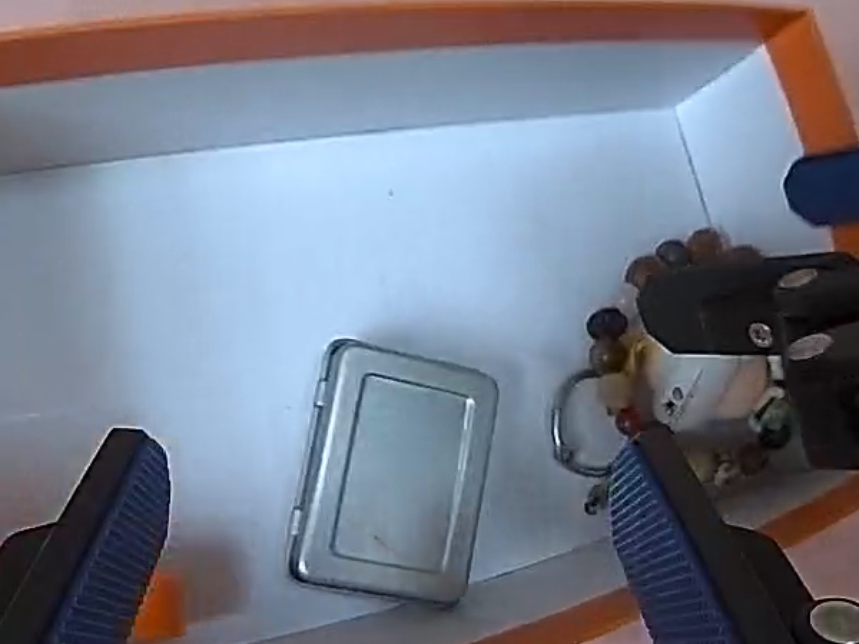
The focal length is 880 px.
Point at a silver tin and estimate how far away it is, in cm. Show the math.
Pixel: (400, 440)
Opposite edges: (372, 593), (415, 357)
Span in pixels = √((415 − 372)² + (593 − 357)²) = 240 px
Real span ≈ 5.8 cm
Depth = focal length × real span / span in pixels = 880 × 5.8 / 240 = 21.3 cm
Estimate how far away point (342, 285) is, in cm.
22.4
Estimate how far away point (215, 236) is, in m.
0.218
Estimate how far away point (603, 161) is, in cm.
26.0
